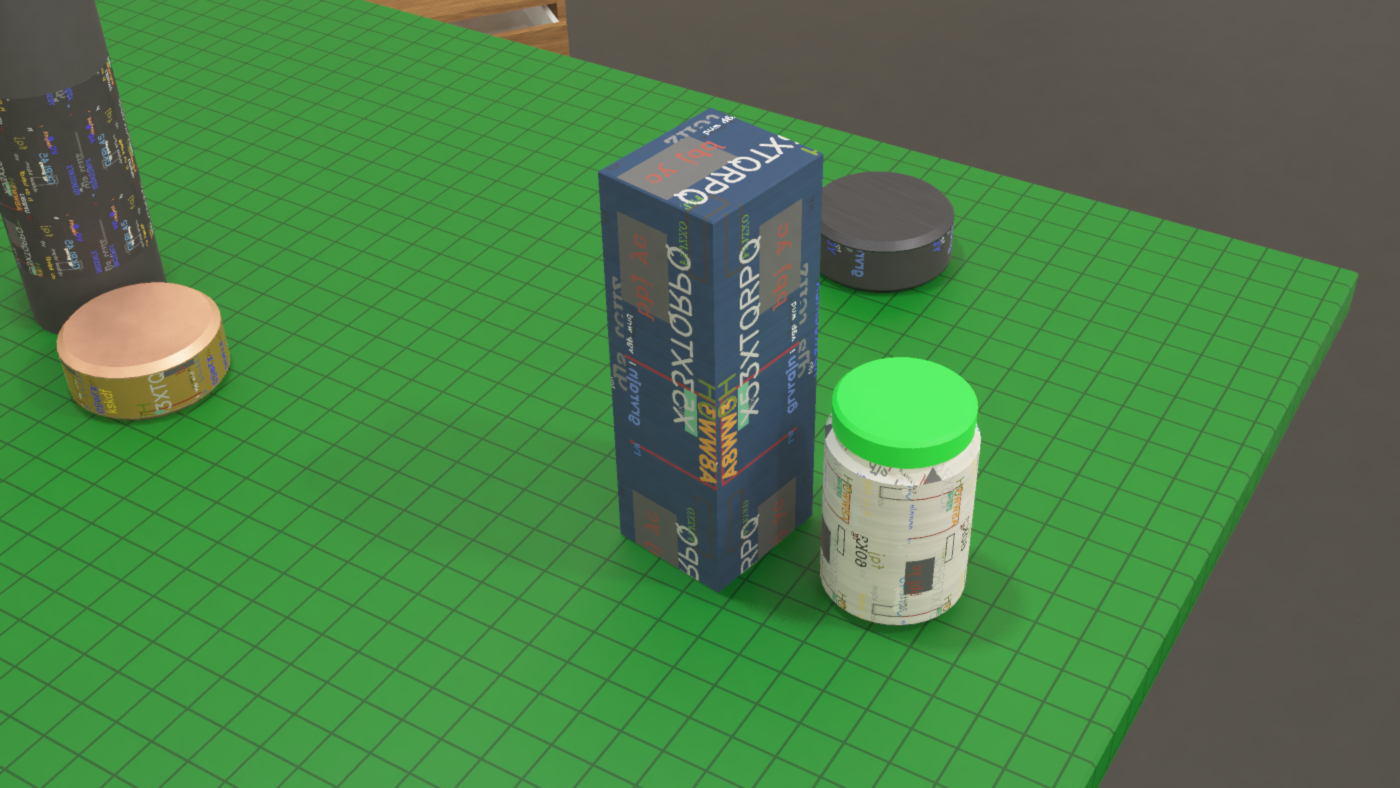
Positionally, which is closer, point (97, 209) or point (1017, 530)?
point (1017, 530)

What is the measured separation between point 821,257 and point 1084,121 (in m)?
2.090

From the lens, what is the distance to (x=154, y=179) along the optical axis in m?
1.090

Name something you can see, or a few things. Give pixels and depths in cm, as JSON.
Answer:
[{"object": "can", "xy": [884, 232], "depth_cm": 96.2}, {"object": "box", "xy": [713, 340], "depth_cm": 69.7}]

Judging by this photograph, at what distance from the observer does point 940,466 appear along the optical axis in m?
0.713

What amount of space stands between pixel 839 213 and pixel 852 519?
0.958 feet

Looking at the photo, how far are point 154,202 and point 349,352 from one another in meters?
0.220

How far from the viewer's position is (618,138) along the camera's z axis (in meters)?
1.122

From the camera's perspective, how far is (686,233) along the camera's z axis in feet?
2.217

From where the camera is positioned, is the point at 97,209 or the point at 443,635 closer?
the point at 443,635

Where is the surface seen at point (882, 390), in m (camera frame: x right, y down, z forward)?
(0.078, -0.002, 0.728)

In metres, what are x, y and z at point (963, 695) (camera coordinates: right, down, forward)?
(0.114, 0.130, 0.735)

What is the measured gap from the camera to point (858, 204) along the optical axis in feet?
3.234

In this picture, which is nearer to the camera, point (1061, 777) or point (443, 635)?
point (1061, 777)

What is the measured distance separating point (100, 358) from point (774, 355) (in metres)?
0.371

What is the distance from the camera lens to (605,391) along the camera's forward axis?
90.8cm

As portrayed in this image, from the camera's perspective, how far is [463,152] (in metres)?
1.111

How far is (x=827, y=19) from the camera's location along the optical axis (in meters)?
3.273
